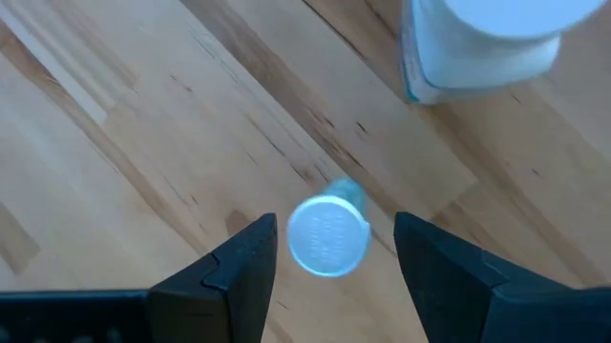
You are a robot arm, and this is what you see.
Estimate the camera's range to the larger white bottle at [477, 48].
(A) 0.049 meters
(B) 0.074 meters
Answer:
B
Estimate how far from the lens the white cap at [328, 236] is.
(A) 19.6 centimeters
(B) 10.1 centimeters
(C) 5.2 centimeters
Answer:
B
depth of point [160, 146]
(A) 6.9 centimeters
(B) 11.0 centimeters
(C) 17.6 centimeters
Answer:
C
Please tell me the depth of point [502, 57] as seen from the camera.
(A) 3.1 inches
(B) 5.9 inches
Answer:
A
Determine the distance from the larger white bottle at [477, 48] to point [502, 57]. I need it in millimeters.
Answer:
9 millimeters
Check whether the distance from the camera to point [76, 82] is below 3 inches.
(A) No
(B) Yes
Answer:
A
